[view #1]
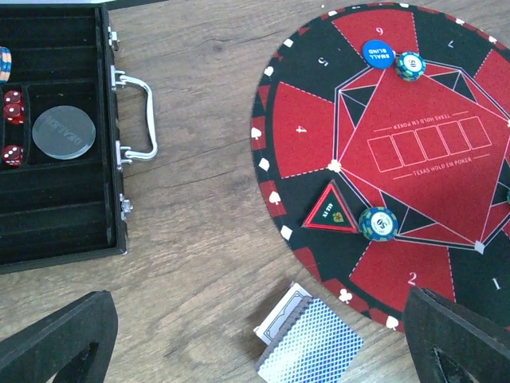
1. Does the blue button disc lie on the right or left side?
right
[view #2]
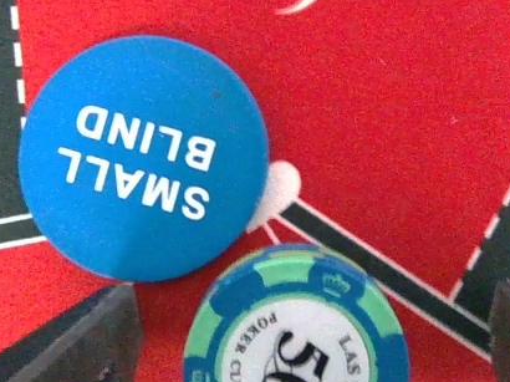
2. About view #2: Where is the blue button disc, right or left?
left
